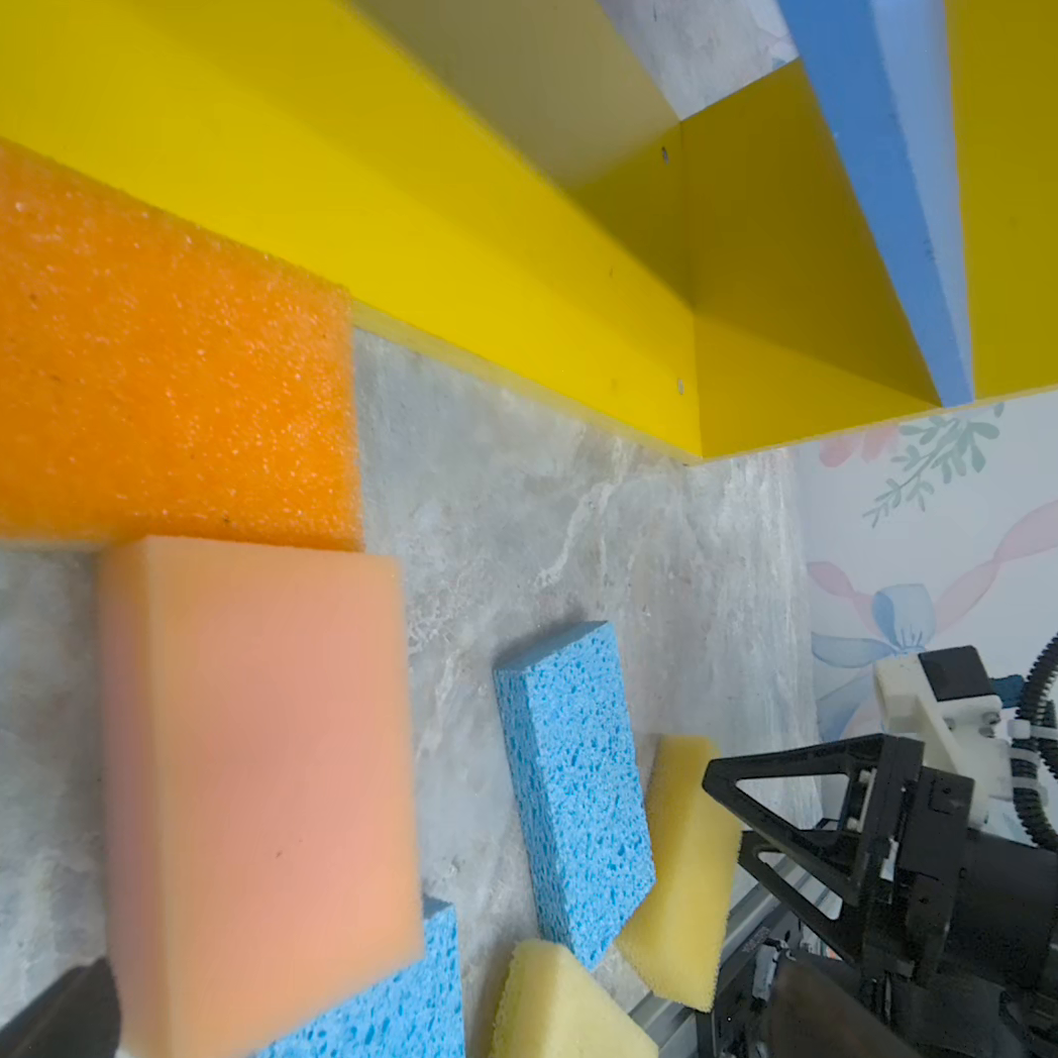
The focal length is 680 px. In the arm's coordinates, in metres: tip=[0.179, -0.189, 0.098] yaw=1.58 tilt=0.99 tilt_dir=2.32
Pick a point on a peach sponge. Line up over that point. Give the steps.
Peach sponge: pixel (258, 786)
Where the gripper would land: (200, 918)
Offset right in the picture ≈ 0.012 m
Offset up in the picture ≈ 0.023 m
Picture right, in the arm's axes = (cos(yaw), sin(yaw)) = (cos(1.58), sin(1.58)) = (-0.009, 1.000)
Picture up, in the arm's axes = (-sin(yaw), cos(yaw)) = (-1.000, -0.009)
Move = offset right × picture right + offset up × picture up = 0.012 × (-0.009, 1.000) + 0.023 × (-1.000, -0.009) = (-0.023, 0.012) m
Target = tip + move = (0.179, -0.189) + (-0.023, 0.012) = (0.156, -0.177) m
Length of the move = √((-0.023)² + 0.012²) = 0.026 m
Lined up before the move (within 0.02 m)? 0.026 ≥ 0.02, so no
